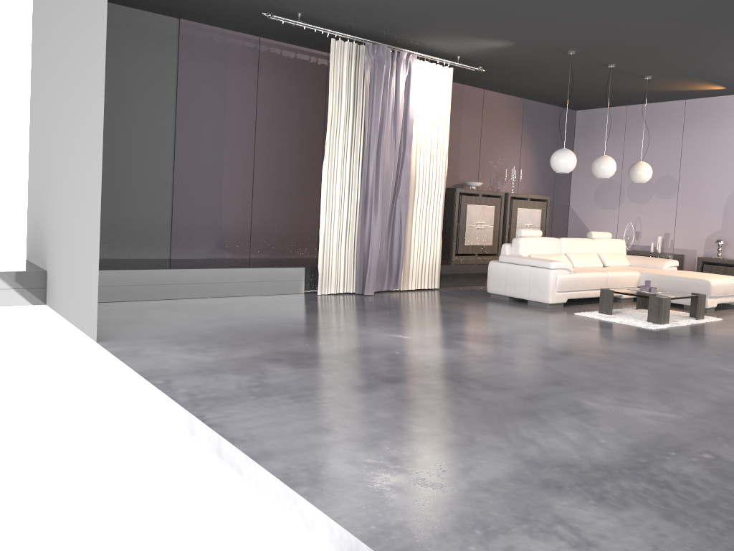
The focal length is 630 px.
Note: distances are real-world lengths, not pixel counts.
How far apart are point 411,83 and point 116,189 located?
3.54 meters

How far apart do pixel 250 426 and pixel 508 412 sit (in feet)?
4.34

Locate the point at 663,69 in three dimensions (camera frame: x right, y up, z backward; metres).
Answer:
(3.82, 2.25, -8.17)

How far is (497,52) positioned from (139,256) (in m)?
4.87

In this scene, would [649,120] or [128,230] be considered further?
[649,120]

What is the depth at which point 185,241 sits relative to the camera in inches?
289

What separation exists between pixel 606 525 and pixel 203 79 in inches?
256

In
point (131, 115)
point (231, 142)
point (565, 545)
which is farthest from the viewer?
point (231, 142)

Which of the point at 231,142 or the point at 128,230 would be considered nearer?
the point at 128,230

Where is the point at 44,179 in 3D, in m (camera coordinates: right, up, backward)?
(-2.90, 0.59, -5.71)

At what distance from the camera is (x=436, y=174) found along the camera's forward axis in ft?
26.6

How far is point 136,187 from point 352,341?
11.6ft

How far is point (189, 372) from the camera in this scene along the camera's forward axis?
3.67 m

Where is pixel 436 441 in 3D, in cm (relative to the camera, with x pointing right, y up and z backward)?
(31, -87, -279)

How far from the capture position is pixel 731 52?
723 cm

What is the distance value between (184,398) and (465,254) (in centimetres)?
720

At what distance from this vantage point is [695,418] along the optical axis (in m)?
3.34

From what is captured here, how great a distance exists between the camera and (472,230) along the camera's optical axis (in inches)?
380

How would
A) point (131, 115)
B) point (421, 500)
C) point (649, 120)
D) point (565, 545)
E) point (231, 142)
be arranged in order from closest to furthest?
1. point (565, 545)
2. point (421, 500)
3. point (131, 115)
4. point (231, 142)
5. point (649, 120)

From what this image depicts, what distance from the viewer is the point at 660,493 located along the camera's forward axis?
2387 mm

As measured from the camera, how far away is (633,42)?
7047 mm

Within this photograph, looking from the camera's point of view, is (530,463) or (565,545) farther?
(530,463)

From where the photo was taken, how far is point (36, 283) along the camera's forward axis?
217 inches
